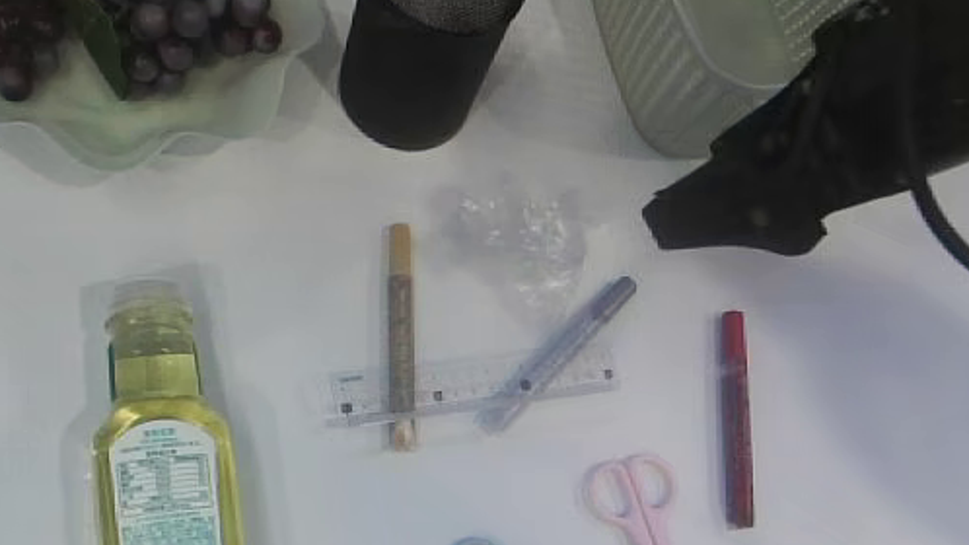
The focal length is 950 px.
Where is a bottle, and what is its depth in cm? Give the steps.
Location: (168, 479)
Endpoints: (96, 484), (234, 470)
Apparent span = sqrt((234 - 96)^2 + (484 - 470)^2) = 139 px
True span ≈ 5.8 cm
Distance from the camera = focal length * true span / apparent span = 950 * 5.8 / 139 = 39.6 cm
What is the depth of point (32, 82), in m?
0.500
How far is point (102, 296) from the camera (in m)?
0.491
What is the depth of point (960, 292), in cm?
61.8
